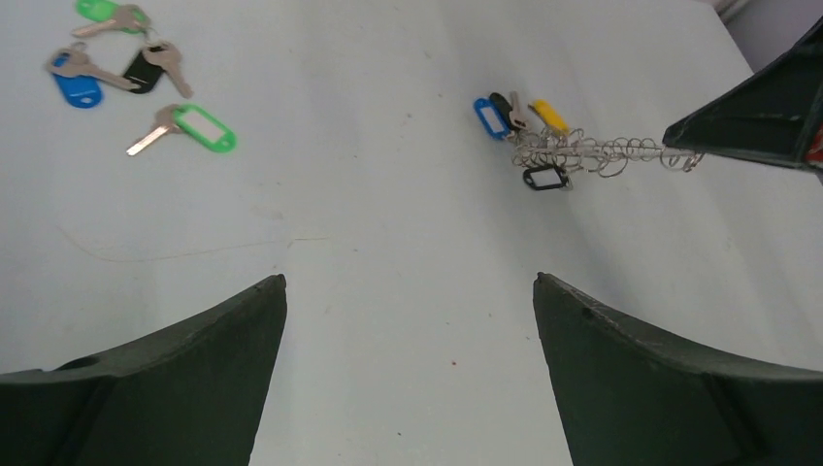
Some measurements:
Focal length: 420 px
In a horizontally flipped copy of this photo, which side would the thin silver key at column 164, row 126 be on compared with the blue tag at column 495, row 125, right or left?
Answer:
right
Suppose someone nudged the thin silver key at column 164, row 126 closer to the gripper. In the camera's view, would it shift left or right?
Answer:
right
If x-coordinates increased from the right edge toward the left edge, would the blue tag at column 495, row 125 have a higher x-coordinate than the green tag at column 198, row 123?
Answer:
no
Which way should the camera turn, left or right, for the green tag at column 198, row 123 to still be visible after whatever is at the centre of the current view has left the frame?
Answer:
left
